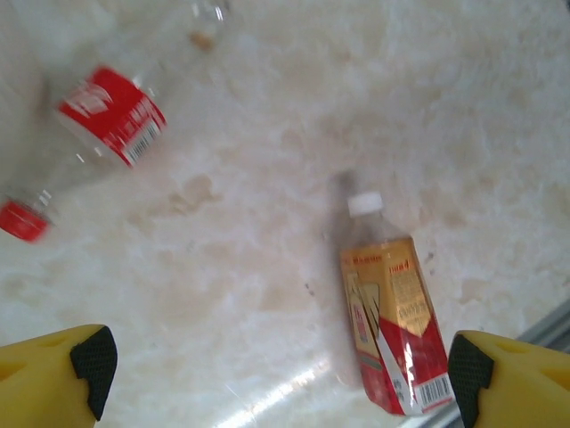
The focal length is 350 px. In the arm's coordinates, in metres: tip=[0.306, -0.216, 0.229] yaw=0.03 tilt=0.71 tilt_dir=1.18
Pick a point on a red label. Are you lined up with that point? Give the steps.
Red label: pixel (112, 116)
Going straight down, the gripper lands at: (197, 300)
Gap right in the picture ≈ -0.068 m
Gap up in the picture ≈ 0.123 m
Picture right, in the arm's axes = (cos(yaw), sin(yaw)) = (cos(0.03), sin(0.03)) = (1.000, 0.030)
Picture up, in the arm's axes = (-sin(yaw), cos(yaw)) = (-0.030, 1.000)
Move = gap right × picture right + gap up × picture up = -0.068 × (1.000, 0.030) + 0.123 × (-0.030, 1.000) = (-0.072, 0.121) m
New position = tip + move = (0.306, -0.216) + (-0.072, 0.121) = (0.234, -0.095) m
Distance to move = √((-0.072)² + 0.121²) = 0.141 m
Lined up (within 0.02 m)? 0.141 ≥ 0.02, so no
